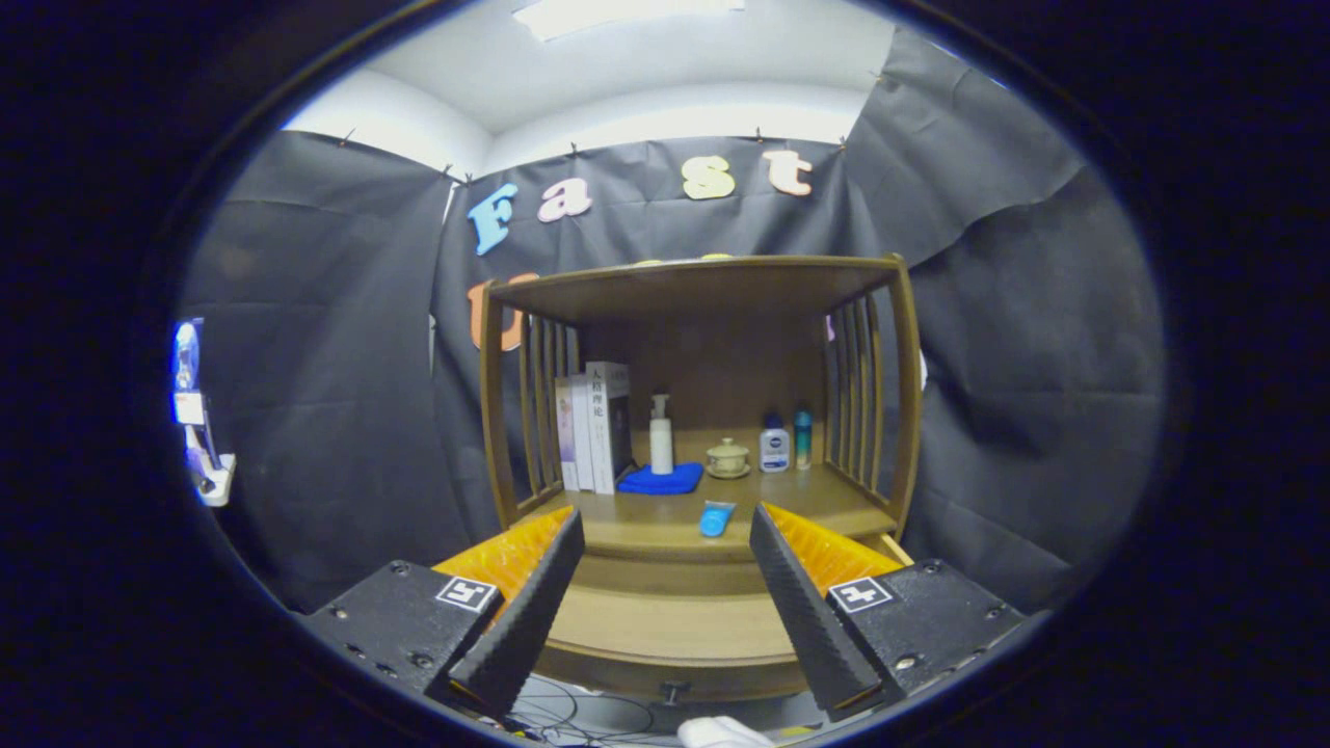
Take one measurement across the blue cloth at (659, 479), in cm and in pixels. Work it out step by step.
Physical size ≈ 15.0 cm
Edge pixels: (620, 481), (700, 477)
Size in pixels = √((700 − 620)² + (481 − 477)²) = 80 px
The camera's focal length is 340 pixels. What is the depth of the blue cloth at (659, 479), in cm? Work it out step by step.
Distance from the camera = focal length × physical size / size in pixels = 340 × 15.0 / 80 = 63.8 cm
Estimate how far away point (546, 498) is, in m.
0.506
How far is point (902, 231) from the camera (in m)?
0.821
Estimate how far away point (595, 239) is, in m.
1.100
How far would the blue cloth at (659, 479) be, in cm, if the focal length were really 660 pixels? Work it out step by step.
Distance from the camera = focal length × physical size / size in pixels = 660 × 15.0 / 80 = 123.8 cm
